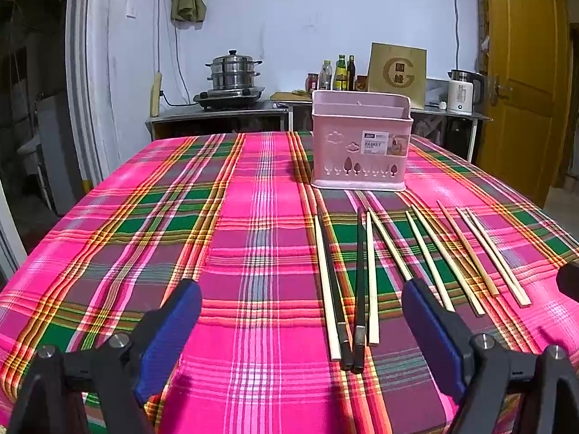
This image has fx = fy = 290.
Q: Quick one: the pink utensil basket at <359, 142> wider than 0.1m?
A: yes
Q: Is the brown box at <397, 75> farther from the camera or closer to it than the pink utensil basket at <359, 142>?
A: farther
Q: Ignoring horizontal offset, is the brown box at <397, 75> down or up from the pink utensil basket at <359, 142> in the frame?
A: up
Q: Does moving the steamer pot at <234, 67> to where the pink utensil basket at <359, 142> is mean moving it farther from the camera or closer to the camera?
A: closer
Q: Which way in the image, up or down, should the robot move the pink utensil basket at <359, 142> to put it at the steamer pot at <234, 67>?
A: up
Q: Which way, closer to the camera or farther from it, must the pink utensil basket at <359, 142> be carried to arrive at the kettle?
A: farther
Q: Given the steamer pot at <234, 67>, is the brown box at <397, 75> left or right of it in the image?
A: right
